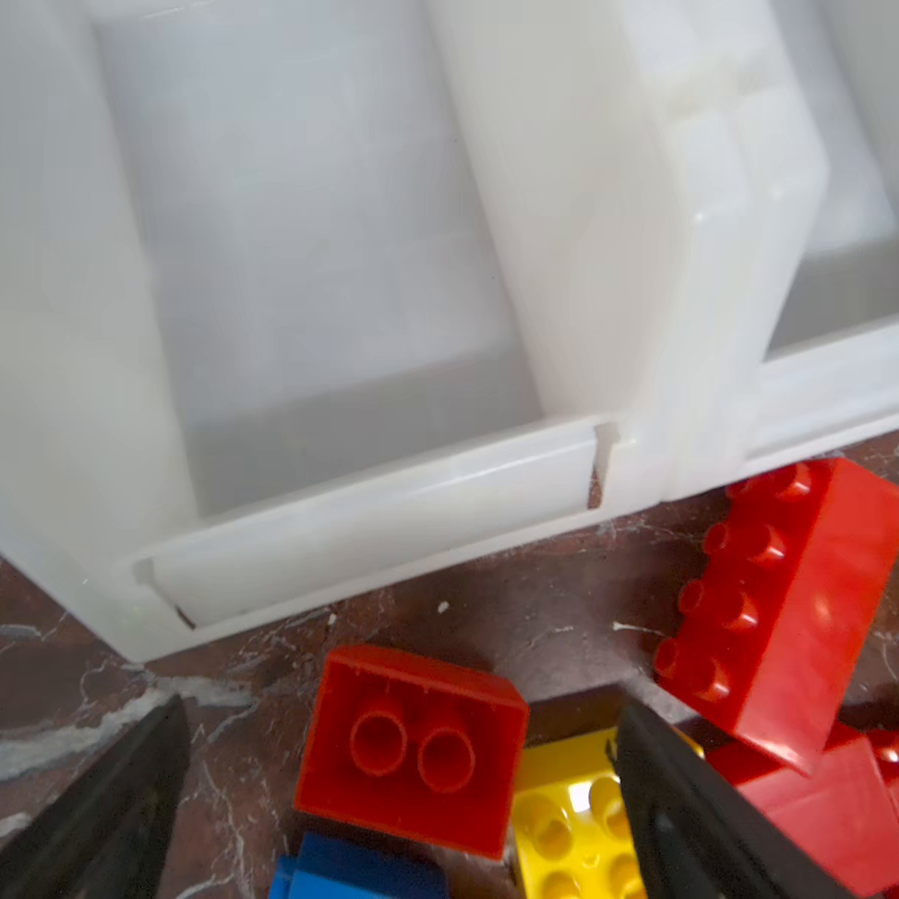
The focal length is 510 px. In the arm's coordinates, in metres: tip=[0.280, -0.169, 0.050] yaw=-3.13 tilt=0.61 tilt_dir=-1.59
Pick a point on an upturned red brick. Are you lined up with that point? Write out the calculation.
Upturned red brick: at (410, 751)
Where the gripper would land if lowered straight down: (392, 692)
Gap right in the picture ~ 0.005 m
Gap up in the picture ~ -0.014 m
Picture right, in the arm's axes = (cos(yaw), sin(yaw)) = (cos(-3.13), sin(-3.13)) = (-1.000, -0.012)
Picture up, in the arm's axes = (-sin(yaw), cos(yaw)) = (0.012, -1.000)
Move = gap right * picture right + gap up * picture up = 0.005 * (-1.000, -0.012) + (-0.014) * (0.012, -1.000) = (-0.005, 0.014) m
New position = tip + move = (0.280, -0.169) + (-0.005, 0.014) = (0.275, -0.155) m
Distance to move = sqrt((-0.005)**2 + 0.014**2) = 0.015 m
Lined up (within 0.02 m)? 0.015 < 0.02, so yes
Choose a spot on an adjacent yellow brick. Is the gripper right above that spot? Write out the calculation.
Adjacent yellow brick: at (554, 825)
Where the gripper would land if lowered straight down: (392, 692)
Gap right in the picture ~ 0.038 m
Gap up in the picture ~ -0.028 m
Picture right, in the arm's axes = (cos(yaw), sin(yaw)) = (cos(-3.13), sin(-3.13)) = (-1.000, -0.012)
Picture up, in the arm's axes = (-sin(yaw), cos(yaw)) = (0.012, -1.000)
Move = gap right * picture right + gap up * picture up = 0.038 * (-1.000, -0.012) + (-0.028) * (0.012, -1.000) = (-0.038, 0.028) m
New position = tip + move = (0.280, -0.169) + (-0.038, 0.028) = (0.242, -0.141) m
Distance to move = sqrt((-0.038)**2 + 0.028**2) = 0.047 m
Lined up (within 0.02 m)? 0.047 >= 0.02, so no
